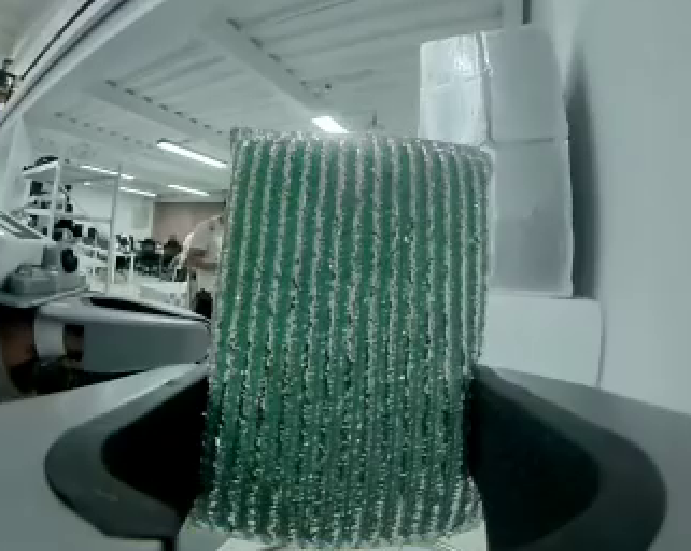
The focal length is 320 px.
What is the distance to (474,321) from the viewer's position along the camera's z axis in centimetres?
8.5

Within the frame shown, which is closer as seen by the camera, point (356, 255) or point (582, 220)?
point (356, 255)

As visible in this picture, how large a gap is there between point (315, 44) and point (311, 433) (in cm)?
267.3

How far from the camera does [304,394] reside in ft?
0.272

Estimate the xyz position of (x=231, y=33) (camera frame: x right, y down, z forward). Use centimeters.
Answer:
(-82.5, -169.2, 182.8)

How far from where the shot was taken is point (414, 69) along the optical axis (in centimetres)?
232.5

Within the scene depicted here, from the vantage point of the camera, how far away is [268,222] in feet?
0.284

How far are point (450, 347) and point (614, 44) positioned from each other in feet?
2.319

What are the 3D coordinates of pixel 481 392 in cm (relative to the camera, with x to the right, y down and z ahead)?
(3.4, 3.0, 8.0)

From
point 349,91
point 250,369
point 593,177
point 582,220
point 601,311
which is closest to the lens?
point 250,369

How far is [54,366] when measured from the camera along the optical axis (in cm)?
15.1

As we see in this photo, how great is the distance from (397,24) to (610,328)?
2.200 metres

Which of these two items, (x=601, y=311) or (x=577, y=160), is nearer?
(x=601, y=311)

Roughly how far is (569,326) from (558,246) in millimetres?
169

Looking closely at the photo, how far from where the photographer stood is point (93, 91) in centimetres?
238.1

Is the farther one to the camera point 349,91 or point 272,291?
point 349,91

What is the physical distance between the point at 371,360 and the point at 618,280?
2.065ft

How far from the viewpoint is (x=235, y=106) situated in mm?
3065

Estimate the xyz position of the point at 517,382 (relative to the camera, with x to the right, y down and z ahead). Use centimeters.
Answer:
(4.1, 2.7, 7.4)

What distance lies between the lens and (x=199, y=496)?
0.254 ft

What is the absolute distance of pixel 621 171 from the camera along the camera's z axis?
469 mm

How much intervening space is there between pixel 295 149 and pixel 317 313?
47mm

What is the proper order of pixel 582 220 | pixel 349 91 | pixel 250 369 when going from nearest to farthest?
pixel 250 369 < pixel 582 220 < pixel 349 91
